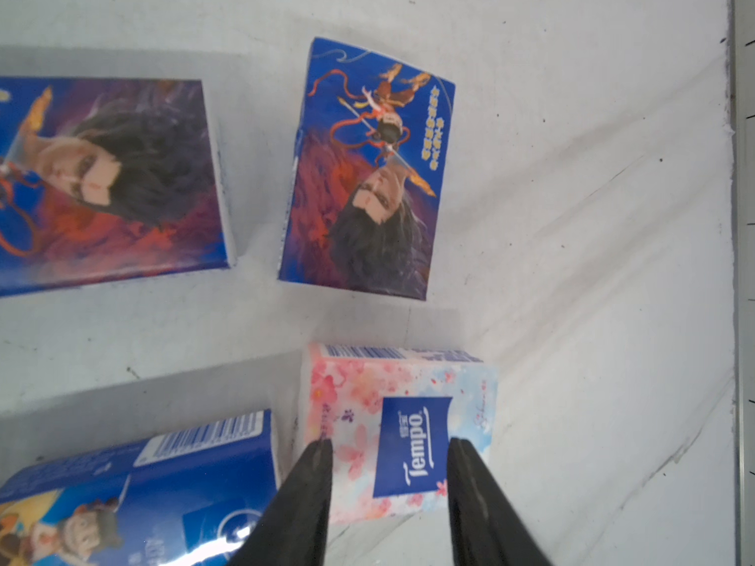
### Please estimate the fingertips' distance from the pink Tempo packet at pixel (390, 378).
Something like 24 mm.

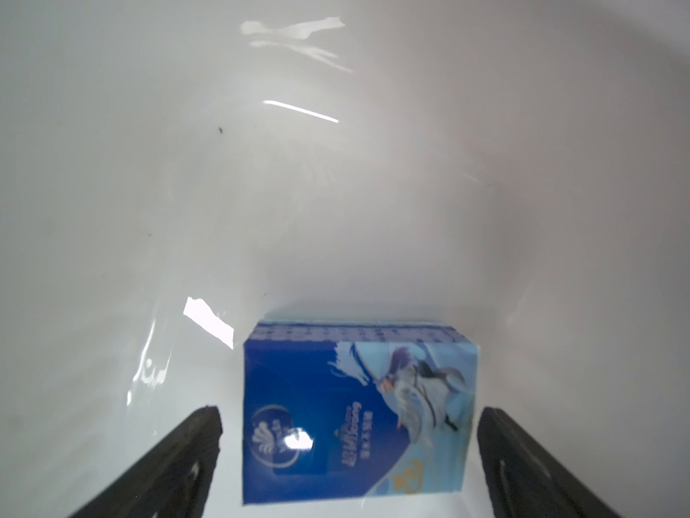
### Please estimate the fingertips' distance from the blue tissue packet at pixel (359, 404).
Something like 8 mm.

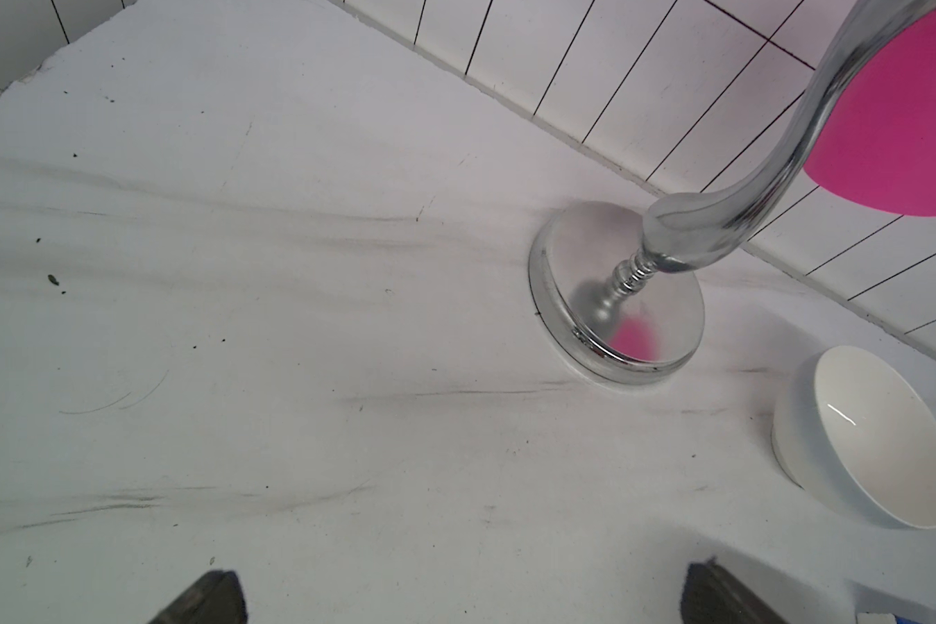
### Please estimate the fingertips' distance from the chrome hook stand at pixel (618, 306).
Something like 287 mm.

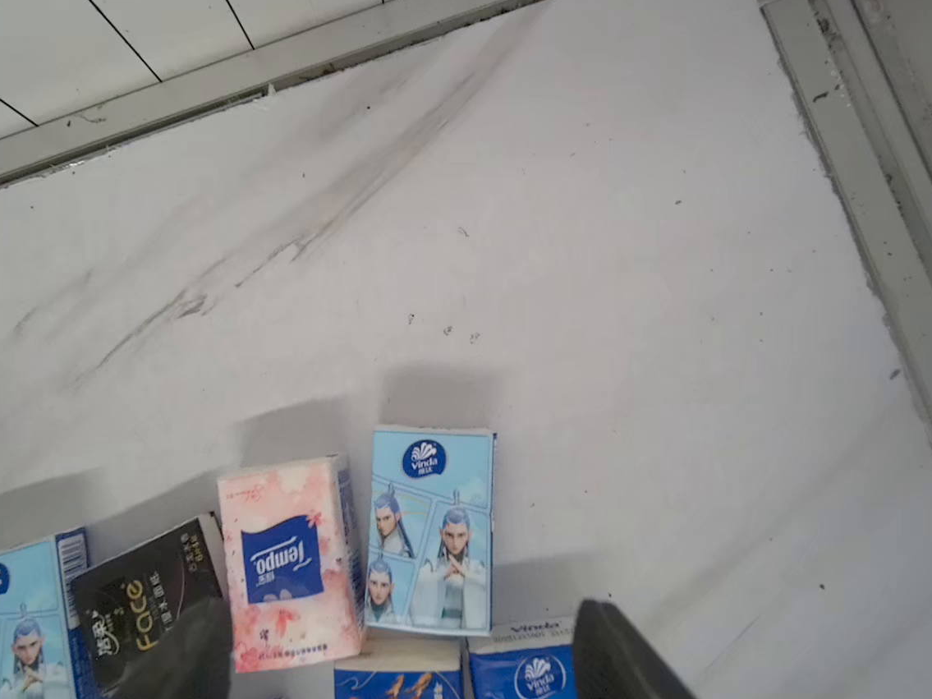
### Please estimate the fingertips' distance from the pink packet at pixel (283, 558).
Something like 144 mm.

